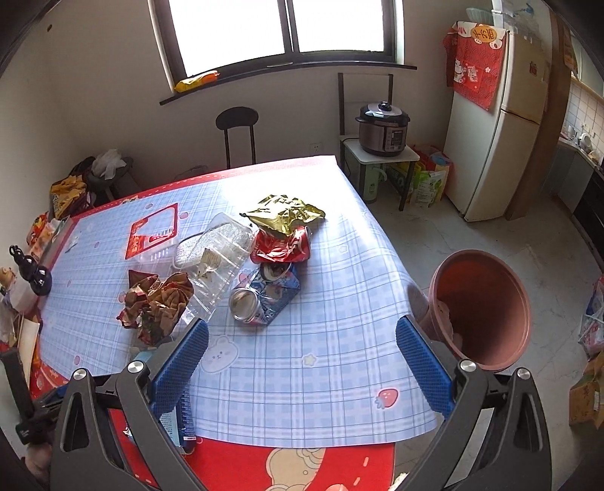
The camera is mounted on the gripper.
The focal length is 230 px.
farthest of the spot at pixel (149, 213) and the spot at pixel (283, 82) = spot at pixel (283, 82)
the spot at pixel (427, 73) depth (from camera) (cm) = 104.3
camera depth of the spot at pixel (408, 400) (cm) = 21.2
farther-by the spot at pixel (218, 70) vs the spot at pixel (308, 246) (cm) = 64.6
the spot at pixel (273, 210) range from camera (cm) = 41.1
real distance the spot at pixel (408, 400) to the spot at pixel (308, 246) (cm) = 26.6
